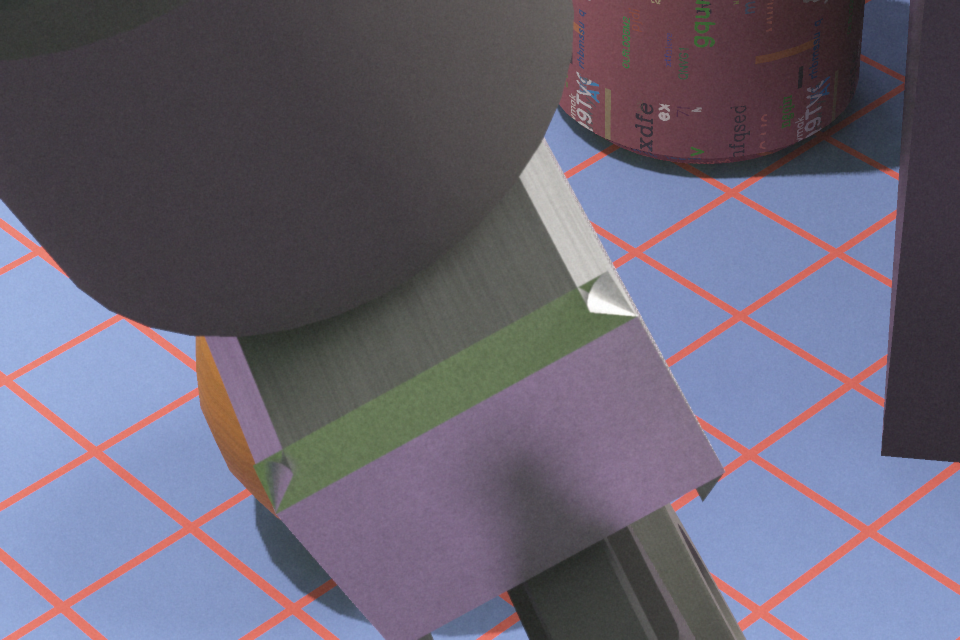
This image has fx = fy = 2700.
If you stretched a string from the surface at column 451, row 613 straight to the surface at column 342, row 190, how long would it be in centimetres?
5.8 cm.
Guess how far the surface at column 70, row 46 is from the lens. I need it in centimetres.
23.0 cm.
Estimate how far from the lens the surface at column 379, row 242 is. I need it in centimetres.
26.0 cm.
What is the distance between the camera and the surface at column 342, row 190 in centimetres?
25.3 cm.
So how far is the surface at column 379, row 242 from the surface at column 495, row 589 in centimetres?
4.8 cm.
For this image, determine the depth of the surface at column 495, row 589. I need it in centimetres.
28.9 cm.
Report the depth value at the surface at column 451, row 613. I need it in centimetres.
28.9 cm.
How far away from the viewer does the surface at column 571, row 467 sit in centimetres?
27.7 cm.
